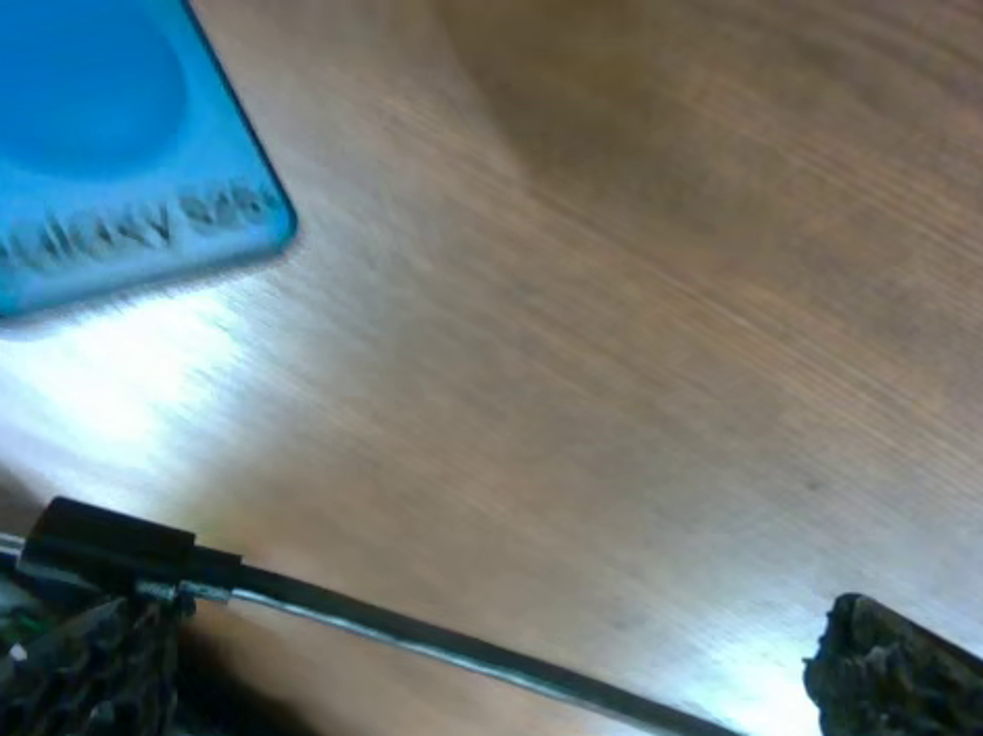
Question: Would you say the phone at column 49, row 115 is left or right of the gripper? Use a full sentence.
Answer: Relative to my fingers, the phone at column 49, row 115 is on my left.

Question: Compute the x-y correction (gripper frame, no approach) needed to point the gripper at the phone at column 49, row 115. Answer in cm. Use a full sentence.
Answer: In the tool frame, pointing the fingers straight at the phone at column 49, row 115 calls for a shift of 9.8 cm to the left and 6.2 cm up.

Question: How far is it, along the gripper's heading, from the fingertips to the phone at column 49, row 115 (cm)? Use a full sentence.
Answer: In the gripper's forward direction, the gap from the tips to the phone at column 49, row 115 measures 8.1 cm.

